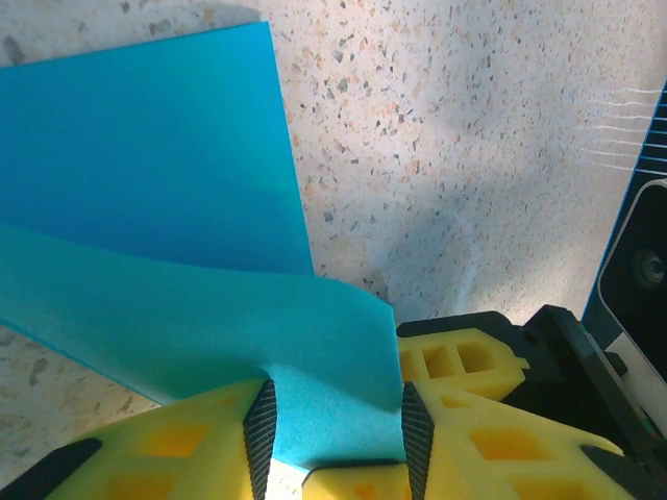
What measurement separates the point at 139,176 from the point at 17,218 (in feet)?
0.063

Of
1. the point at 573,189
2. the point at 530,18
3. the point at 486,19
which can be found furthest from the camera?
the point at 573,189

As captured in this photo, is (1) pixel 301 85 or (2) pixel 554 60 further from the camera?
(2) pixel 554 60

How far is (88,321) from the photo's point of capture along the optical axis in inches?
2.72

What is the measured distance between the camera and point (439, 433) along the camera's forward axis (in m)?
0.066

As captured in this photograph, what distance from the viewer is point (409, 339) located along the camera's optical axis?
12.6 cm

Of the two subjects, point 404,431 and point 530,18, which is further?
point 530,18

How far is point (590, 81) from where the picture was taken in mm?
265

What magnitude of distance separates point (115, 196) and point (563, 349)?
13.1 cm

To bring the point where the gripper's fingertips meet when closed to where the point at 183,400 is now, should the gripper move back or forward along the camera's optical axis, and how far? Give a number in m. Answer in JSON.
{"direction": "back", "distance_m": 0.017}

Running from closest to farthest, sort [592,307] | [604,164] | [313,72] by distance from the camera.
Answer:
[313,72] → [604,164] → [592,307]

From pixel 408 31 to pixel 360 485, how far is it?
12.3 cm

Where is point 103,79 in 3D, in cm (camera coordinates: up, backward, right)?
(2.7, -6.4, -3.7)

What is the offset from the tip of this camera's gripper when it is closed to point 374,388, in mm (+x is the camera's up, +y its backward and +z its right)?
(2, -1, 8)

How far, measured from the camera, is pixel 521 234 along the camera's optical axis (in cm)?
25.2

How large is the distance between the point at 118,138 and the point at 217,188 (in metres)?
0.021

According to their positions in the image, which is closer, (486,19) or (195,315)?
(195,315)

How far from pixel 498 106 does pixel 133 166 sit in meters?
0.157

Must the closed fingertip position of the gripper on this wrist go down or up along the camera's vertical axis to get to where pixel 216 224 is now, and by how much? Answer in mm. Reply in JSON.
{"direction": "up", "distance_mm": 40}

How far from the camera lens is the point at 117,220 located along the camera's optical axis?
0.071 meters

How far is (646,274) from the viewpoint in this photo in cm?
9.8

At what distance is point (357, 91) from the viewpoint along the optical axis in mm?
109

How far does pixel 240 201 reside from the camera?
0.089 m

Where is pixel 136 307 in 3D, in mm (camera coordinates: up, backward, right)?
(-10, -72, -35)

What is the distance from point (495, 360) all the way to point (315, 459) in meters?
0.059

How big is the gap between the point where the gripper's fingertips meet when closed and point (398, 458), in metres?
0.025

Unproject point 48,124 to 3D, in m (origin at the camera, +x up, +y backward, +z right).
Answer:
(0.019, -0.060, -0.043)
